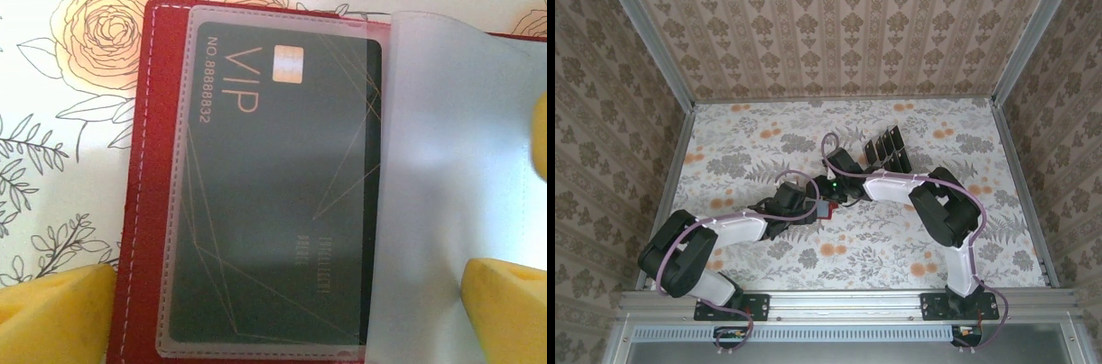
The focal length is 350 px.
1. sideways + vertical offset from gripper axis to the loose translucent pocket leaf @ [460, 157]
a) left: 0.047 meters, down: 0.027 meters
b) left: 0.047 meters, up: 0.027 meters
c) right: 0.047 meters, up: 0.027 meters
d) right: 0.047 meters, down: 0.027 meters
c
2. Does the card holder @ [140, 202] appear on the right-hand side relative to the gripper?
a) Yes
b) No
b
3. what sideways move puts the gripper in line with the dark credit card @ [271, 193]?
left: 0.005 meters
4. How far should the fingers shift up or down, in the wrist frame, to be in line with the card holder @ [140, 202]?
up: 0.018 meters
